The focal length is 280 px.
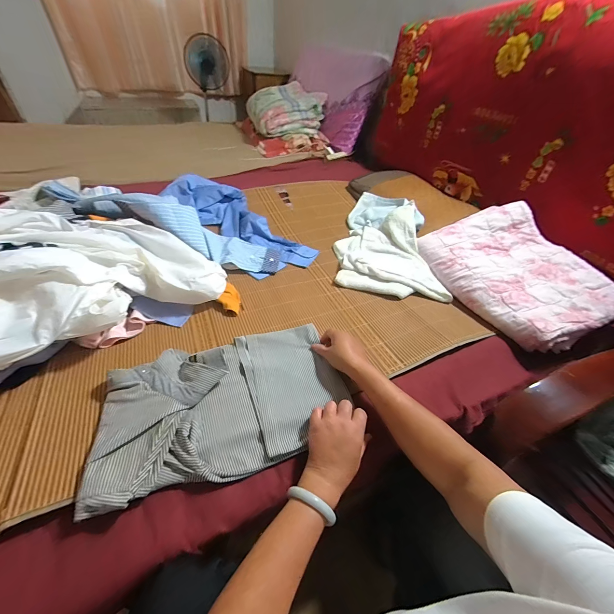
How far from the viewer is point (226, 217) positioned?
100.9cm

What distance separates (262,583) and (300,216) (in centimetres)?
104.5

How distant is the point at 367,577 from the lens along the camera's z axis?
0.539m

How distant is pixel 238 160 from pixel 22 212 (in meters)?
1.266

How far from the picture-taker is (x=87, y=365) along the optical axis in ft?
1.789

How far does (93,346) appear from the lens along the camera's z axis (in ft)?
1.879

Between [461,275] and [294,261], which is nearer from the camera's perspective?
[461,275]

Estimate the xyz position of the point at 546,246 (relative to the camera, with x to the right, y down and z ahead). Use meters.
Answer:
(0.681, -0.171, 0.797)

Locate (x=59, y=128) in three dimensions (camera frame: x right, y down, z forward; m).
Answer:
(-1.369, -0.983, 1.555)

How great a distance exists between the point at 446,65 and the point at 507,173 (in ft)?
1.513

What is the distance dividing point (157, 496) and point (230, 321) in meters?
0.362

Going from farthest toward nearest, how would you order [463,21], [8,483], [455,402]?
[463,21]
[455,402]
[8,483]

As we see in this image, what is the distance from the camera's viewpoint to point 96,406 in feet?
1.608

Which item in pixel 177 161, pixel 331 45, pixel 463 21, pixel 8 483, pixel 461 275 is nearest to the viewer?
pixel 8 483

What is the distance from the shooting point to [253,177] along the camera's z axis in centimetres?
135.0

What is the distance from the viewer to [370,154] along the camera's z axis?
1.606 meters

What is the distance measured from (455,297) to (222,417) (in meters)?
0.662

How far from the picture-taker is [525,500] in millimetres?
297

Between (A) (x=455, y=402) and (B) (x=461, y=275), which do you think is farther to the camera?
(B) (x=461, y=275)

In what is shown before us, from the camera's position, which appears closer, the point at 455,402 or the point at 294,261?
the point at 455,402

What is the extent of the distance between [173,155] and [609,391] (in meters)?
1.964

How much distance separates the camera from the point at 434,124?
1149 millimetres

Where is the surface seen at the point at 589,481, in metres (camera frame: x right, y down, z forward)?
(0.603, 0.374, 0.592)
